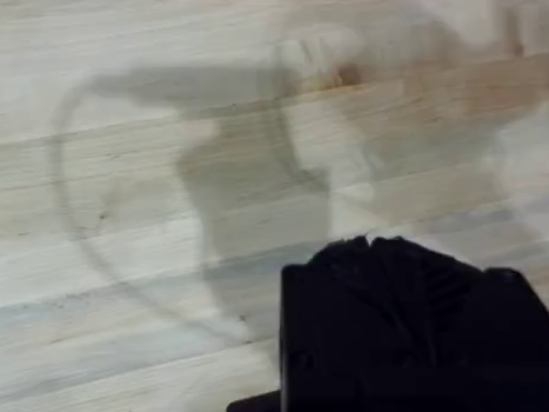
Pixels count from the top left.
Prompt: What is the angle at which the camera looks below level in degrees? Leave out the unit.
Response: 76

